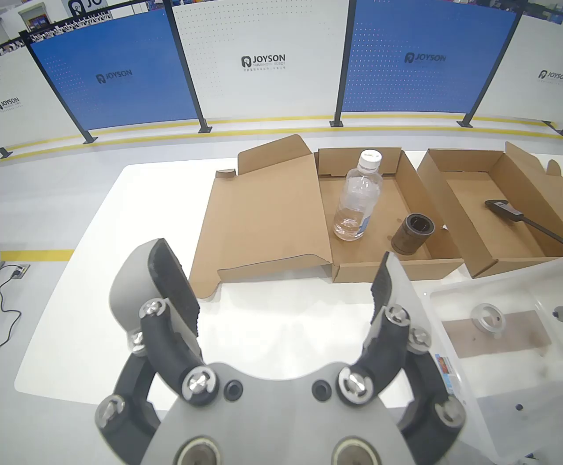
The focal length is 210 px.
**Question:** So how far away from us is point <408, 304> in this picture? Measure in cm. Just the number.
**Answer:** 8.8

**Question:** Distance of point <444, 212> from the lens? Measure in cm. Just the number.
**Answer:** 44.7

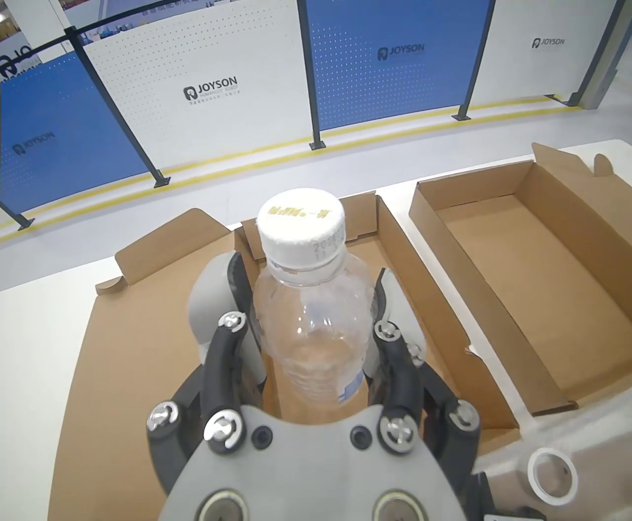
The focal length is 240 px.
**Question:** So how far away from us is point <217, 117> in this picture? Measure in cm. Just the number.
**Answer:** 187.6

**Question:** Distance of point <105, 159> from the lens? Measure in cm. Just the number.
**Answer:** 189.8

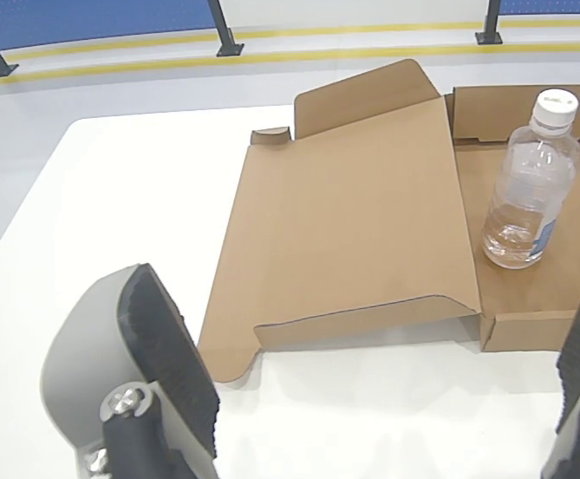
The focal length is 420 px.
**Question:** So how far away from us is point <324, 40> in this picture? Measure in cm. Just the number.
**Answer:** 241.0

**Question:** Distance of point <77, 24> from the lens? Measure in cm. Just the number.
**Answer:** 265.6

